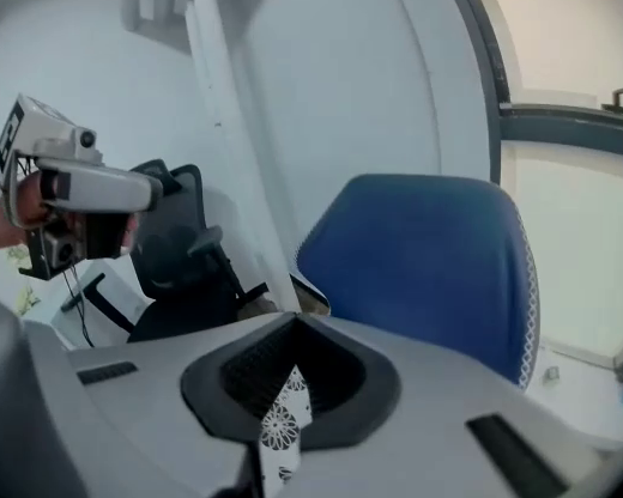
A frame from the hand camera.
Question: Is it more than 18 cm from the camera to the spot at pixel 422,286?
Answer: yep

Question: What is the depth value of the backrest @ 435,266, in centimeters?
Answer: 22.2 cm

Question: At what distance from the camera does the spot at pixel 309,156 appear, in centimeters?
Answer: 60.8 cm

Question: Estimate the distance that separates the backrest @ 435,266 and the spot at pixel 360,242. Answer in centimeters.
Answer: 13.6 cm

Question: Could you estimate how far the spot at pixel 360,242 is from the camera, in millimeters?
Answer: 328 mm

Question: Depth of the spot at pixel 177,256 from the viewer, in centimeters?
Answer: 74.3 cm

